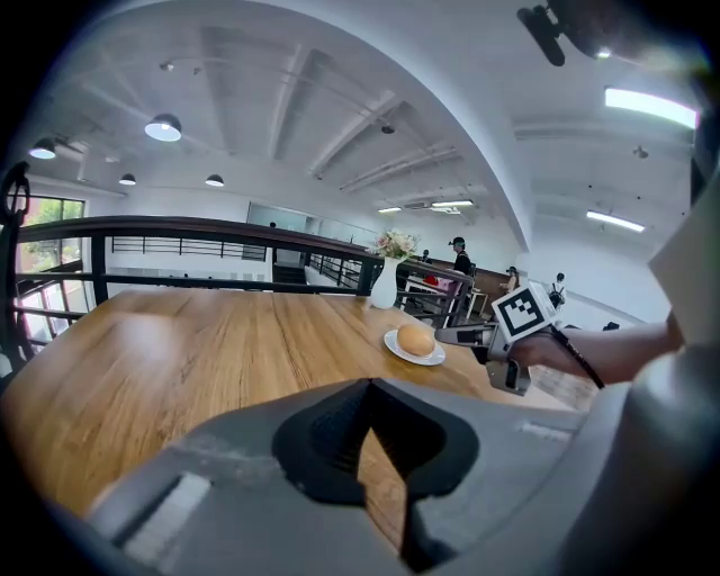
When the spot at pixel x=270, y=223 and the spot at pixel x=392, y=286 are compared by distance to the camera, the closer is the spot at pixel x=392, y=286.
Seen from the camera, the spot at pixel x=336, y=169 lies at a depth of 468.5 centimetres.
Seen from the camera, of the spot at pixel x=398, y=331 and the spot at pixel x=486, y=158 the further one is the spot at pixel x=486, y=158.
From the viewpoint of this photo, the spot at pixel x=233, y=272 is 442.0 centimetres away.
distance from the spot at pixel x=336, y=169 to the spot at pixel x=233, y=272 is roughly 456.4 centimetres
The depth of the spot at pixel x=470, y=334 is 25.7 centimetres.
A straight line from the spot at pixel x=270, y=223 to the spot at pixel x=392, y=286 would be 581.0 centimetres long.
